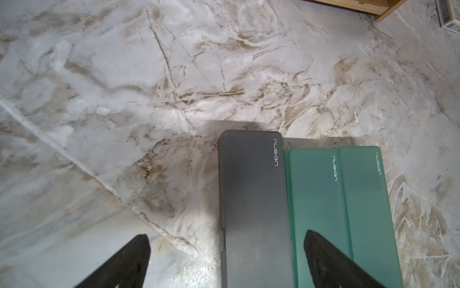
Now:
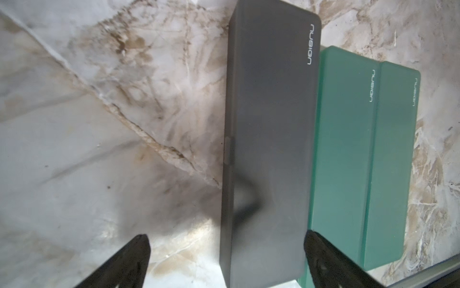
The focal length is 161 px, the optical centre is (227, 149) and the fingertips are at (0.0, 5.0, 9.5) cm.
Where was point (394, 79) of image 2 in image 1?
[354, 158]
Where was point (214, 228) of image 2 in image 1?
out of view
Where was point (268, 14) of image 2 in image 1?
[241, 141]
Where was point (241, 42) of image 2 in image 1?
[224, 164]
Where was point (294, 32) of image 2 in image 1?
[261, 147]
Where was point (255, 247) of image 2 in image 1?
out of view
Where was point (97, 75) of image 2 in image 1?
[132, 195]
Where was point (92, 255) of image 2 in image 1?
out of view
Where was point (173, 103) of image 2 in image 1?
[181, 204]
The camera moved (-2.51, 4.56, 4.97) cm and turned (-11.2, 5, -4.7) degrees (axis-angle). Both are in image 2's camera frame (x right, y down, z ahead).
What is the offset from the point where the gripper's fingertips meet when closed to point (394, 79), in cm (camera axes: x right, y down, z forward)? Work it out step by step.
Match in image 1: (354, 158)
Lens distortion: small
Corrected for the turn = (354, 158) rotated by (11.2, -5, 4.7) degrees = (333, 136)
Shift in x = 333 - 394 = -61 px
Pixels from centre = 333 - 227 = 106 px
Depth = (focal length * move right - pixels from centre * move ahead) / shift = (161 * (-2.51) - 106 * 4.97) / (-61) = (-404.11 - 526.82) / (-61) = -930.93 / (-61) = 15.3 cm
Right of the camera: about 15.8 cm
Down from the camera: about -6.2 cm
Offset = (right, down, depth) - fingertips = (15.8, -6.2, 15.3) - (0.0, 5.0, 9.5) = (15.8, -11.2, 5.8) cm
Between the fingers? no
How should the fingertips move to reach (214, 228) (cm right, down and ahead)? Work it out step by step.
Match in image 1: out of view, so can't triangulate
Depth: about 13.2 cm
Right of the camera: about -1.1 cm
Down from the camera: about 6.0 cm
Offset = (right, down, depth) - fingertips = (-1.1, 6.0, 13.2) - (0.0, 5.0, 9.5) = (-1.1, 1.0, 3.7) cm
Between the fingers? no
